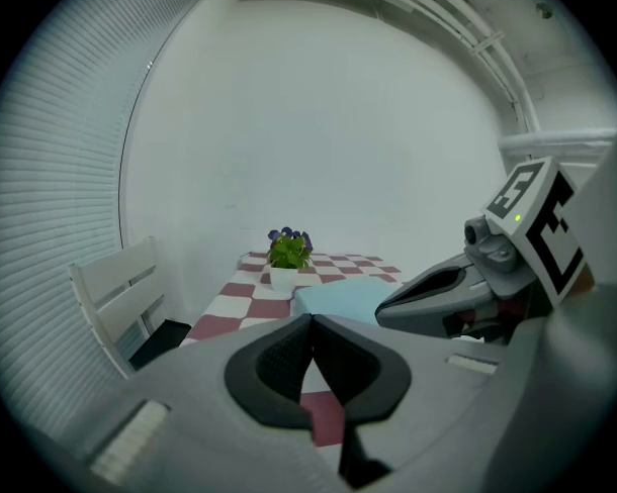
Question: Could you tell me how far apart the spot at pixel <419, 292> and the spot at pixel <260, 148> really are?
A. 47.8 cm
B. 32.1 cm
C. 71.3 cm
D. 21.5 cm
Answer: C

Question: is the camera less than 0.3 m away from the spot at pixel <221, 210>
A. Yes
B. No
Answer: B

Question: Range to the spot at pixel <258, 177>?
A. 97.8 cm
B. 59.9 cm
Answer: B

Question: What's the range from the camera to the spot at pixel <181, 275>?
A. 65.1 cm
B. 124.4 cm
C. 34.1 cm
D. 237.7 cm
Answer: A

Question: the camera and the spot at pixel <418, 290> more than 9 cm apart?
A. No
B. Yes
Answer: B

